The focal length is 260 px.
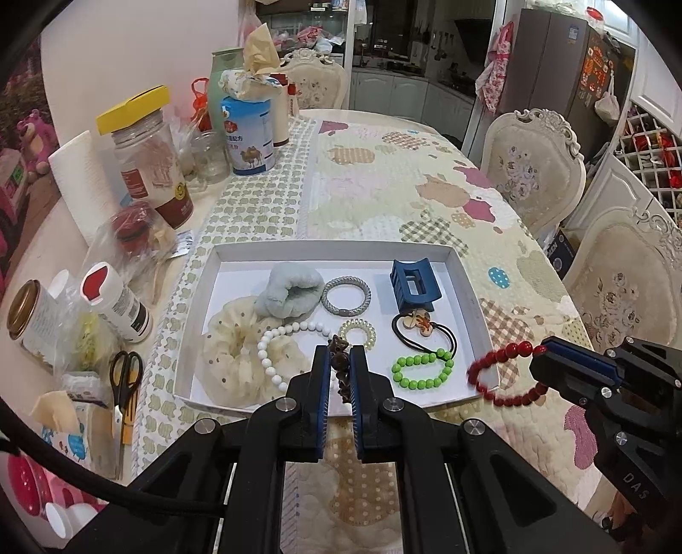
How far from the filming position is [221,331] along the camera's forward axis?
24.7 cm

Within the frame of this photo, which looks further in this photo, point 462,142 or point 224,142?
point 462,142

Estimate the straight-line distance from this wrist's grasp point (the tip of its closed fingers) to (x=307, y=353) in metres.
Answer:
0.152

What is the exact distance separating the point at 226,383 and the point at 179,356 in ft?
0.204

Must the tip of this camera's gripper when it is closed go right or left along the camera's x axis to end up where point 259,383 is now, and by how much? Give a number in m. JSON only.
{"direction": "left", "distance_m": 0.076}

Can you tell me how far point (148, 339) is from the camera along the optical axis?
0.272 m

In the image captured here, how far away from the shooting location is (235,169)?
49.8cm

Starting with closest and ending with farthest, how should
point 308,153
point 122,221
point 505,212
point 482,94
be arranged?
point 122,221 → point 505,212 → point 308,153 → point 482,94

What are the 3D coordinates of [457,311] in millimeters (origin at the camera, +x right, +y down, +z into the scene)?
(152, 32, 319)

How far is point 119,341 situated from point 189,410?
139 millimetres

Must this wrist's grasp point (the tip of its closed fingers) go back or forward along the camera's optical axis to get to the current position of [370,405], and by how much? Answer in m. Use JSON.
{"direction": "back", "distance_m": 0.048}

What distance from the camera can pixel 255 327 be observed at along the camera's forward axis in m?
0.261

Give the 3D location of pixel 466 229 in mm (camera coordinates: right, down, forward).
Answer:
(225, -103, 426)

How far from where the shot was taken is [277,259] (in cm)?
35.2

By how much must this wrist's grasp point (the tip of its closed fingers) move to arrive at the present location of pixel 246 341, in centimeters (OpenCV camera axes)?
(-9.5, 2.1, 11.9)

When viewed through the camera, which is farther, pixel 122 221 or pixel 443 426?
pixel 122 221

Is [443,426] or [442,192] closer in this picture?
[443,426]

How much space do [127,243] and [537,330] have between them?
619mm

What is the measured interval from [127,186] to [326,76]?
4.318 feet

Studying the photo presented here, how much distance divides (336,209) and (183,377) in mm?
343

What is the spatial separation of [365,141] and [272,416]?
705 mm

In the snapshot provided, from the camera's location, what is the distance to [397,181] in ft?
1.651

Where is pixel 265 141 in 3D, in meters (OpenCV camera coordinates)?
(-0.154, -0.296, 0.460)

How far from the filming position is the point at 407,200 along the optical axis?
462mm

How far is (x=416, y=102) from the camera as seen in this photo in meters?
2.627

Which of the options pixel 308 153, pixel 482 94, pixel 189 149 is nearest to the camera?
pixel 189 149

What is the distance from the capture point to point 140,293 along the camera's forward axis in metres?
0.297
